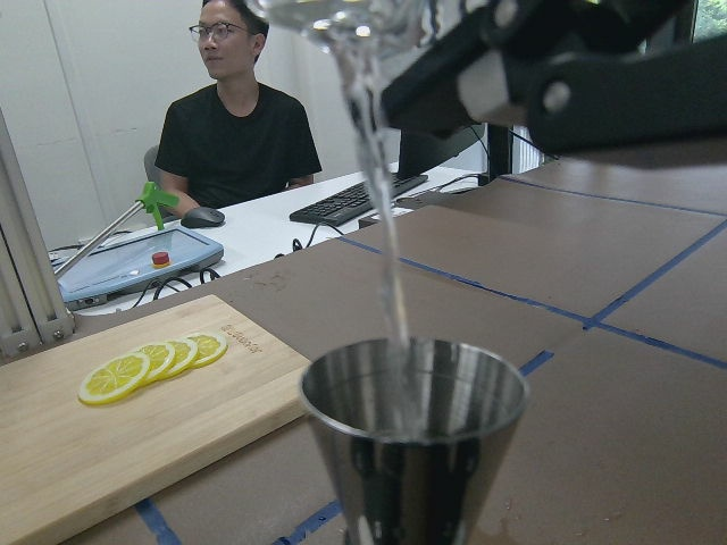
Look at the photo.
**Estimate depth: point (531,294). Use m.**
0.57 m

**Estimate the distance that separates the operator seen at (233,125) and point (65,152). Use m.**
1.02 m

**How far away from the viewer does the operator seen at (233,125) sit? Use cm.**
165 cm

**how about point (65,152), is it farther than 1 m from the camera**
yep

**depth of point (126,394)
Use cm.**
42 cm

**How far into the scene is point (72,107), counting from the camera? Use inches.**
86 in

